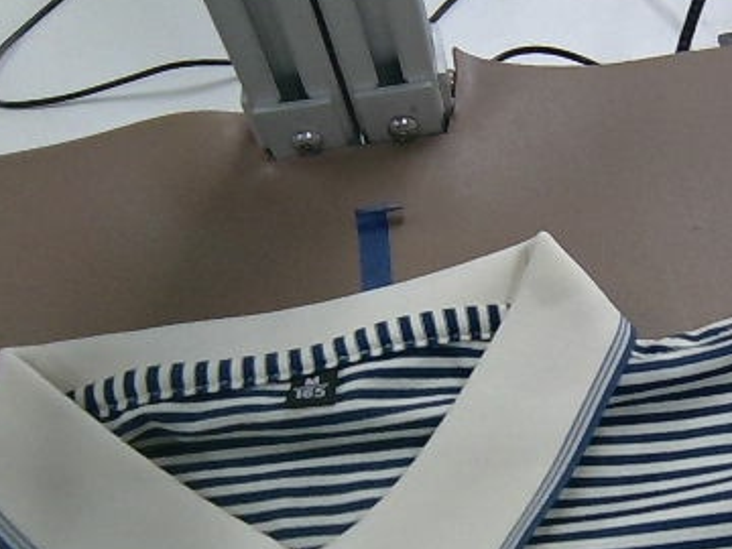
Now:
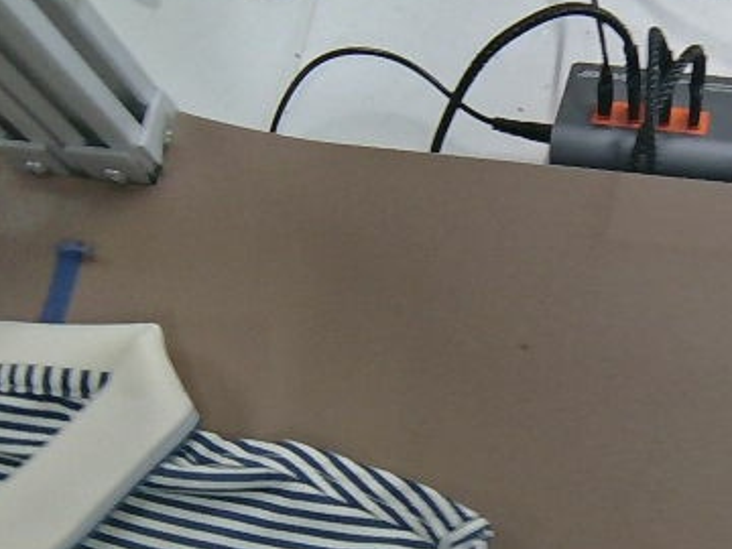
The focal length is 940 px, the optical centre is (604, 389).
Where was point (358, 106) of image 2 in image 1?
hidden
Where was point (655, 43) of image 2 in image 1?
out of view
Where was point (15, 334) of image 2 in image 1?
[356, 303]
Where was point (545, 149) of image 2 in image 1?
hidden
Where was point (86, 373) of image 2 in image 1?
[473, 309]
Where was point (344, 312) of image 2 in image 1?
[718, 192]
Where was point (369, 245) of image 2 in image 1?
[708, 129]
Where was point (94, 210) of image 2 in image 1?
[383, 175]
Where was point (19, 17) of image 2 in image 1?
out of view
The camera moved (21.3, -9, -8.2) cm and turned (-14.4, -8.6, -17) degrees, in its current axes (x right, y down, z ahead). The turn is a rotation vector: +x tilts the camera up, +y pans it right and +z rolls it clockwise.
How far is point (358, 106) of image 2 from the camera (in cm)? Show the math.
Match in image 1: hidden, so can't triangulate
Depth by eye ≈ 50.6 cm
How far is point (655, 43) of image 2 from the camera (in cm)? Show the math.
Match in image 1: out of view, so can't triangulate
Depth by eye ≈ 41.6 cm
